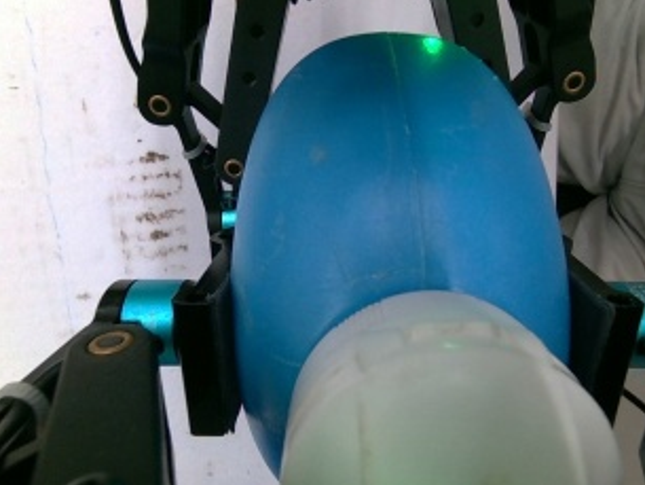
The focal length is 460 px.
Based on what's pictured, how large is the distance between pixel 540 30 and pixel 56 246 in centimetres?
27.3

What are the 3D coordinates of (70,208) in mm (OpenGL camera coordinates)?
(-147, 20, -273)

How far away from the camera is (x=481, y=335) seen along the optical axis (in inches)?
2.33

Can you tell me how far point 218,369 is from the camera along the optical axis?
83 millimetres

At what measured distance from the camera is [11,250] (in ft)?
0.907

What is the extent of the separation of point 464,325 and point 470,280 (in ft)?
0.043

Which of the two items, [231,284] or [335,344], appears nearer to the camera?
[335,344]

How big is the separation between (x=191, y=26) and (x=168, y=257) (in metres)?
0.176

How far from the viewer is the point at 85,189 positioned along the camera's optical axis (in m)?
0.271

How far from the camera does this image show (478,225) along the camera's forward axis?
0.074 metres

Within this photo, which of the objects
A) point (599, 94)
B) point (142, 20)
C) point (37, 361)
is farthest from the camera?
point (599, 94)

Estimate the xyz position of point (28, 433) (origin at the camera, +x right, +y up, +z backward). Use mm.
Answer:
(-43, -28, -69)

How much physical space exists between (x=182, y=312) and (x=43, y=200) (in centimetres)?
23.9

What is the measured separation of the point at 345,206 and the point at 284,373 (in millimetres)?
30

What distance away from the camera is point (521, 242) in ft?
0.251

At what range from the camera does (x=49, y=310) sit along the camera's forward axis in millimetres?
281

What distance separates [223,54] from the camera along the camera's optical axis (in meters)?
0.263

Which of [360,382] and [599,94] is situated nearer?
[360,382]

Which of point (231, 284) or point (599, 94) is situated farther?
point (599, 94)

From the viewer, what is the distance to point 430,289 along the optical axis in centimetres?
7.0

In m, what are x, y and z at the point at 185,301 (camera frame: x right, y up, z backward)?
(-0.024, -0.010, -0.081)

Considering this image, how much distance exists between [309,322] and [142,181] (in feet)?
0.742

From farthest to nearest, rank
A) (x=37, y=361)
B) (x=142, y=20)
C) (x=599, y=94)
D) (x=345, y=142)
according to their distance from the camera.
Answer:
(x=599, y=94)
(x=37, y=361)
(x=142, y=20)
(x=345, y=142)
